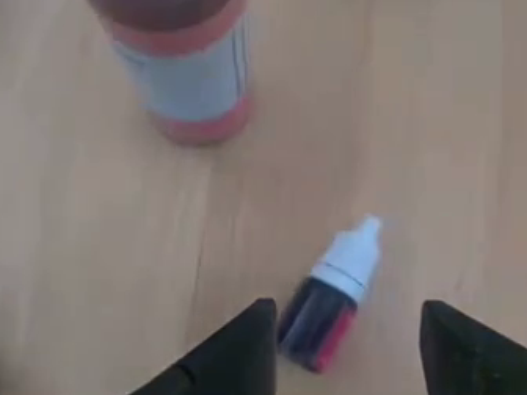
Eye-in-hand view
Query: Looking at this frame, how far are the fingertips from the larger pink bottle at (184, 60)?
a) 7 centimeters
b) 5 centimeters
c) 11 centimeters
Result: a
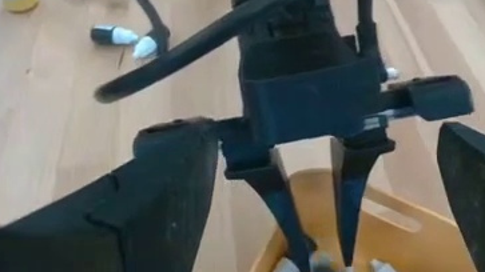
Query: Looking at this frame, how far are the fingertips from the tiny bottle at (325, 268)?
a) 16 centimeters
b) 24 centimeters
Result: b
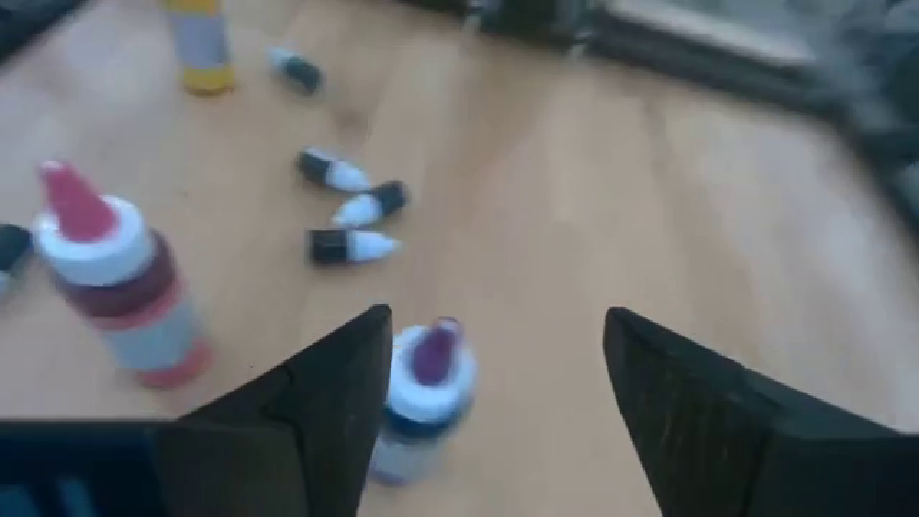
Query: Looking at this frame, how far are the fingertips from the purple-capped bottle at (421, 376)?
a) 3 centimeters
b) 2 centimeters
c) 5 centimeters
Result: c
